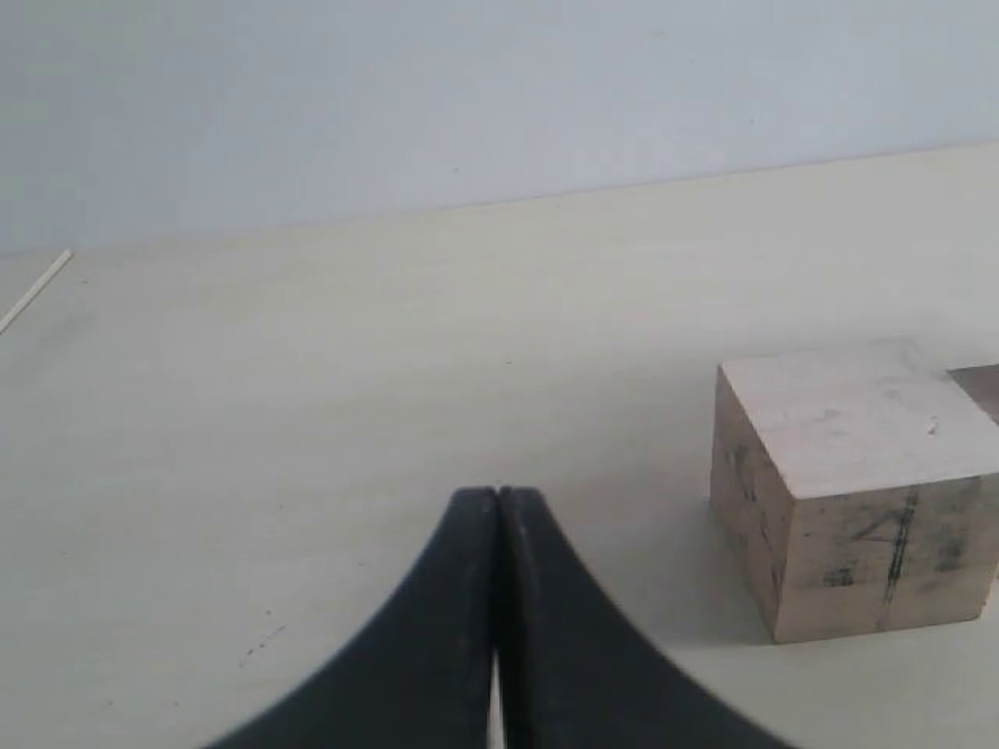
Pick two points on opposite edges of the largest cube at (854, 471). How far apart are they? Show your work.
True span ≈ 10.9 cm
Opposite edges: (854, 348), (854, 634)
Span in the image = 634 − 348 = 286 px
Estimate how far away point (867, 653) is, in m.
0.28
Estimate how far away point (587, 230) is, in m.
0.60
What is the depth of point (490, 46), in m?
0.60
